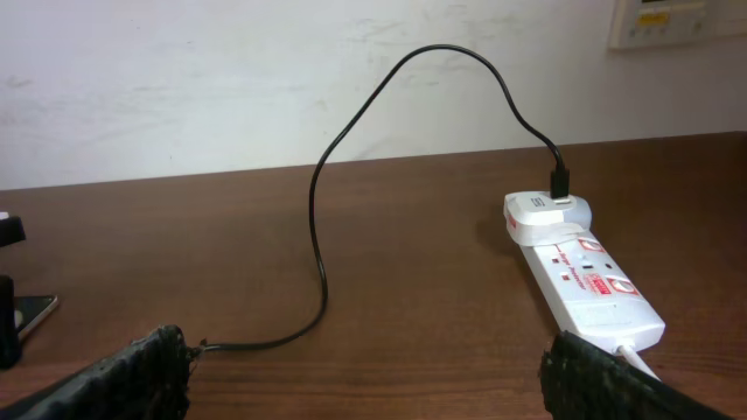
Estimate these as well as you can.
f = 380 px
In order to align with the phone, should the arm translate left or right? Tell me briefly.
Should be left.

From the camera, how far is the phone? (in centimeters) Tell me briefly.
37.4 cm.

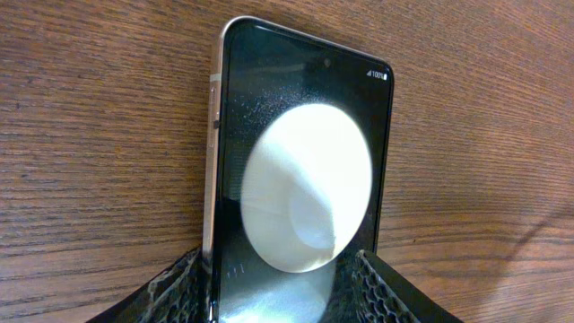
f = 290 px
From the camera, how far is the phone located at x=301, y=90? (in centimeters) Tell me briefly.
9.0 cm.

